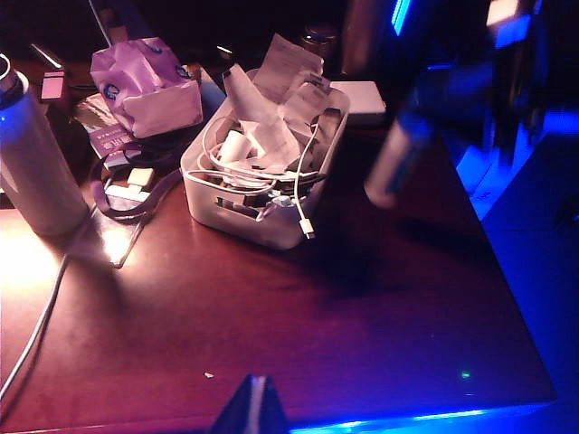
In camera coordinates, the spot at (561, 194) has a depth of 1729 millimetres.
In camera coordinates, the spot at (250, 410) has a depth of 89 millimetres.
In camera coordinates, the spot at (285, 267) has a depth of 483 millimetres.
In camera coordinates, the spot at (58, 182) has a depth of 433 millimetres.
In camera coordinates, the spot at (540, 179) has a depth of 1777 millimetres.
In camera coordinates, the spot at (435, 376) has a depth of 423 millimetres.
